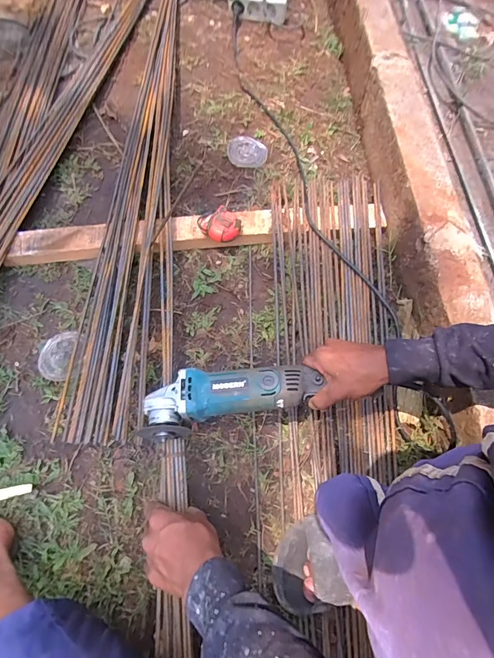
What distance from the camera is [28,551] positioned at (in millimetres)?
539

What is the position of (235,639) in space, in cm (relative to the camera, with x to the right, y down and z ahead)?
(-1.0, 26.5, 32.4)

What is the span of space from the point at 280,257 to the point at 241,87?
492mm

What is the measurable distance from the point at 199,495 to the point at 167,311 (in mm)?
291

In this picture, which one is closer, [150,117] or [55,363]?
[55,363]

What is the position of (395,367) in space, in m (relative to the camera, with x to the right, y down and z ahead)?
(0.174, 0.045, 0.441)

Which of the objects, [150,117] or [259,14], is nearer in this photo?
[150,117]

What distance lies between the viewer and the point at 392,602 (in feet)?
0.455

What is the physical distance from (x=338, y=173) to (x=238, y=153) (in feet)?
0.736

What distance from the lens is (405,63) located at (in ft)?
2.508

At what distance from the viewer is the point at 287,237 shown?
2.343ft

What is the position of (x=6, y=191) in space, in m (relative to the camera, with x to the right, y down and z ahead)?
(-0.483, -0.277, 0.736)

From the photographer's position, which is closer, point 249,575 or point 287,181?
point 249,575

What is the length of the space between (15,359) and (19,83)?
2.300ft

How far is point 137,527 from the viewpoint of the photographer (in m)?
0.552

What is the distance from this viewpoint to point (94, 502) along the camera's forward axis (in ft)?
1.857

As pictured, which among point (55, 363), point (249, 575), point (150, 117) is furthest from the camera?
point (150, 117)

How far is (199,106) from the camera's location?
2.882ft

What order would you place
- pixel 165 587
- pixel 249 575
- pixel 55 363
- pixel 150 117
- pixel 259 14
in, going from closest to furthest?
1. pixel 165 587
2. pixel 249 575
3. pixel 55 363
4. pixel 150 117
5. pixel 259 14

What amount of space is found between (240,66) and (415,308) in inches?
29.69

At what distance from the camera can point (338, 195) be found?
0.755 m

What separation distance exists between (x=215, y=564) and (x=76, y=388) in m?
0.357

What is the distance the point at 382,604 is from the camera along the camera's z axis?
0.471 ft
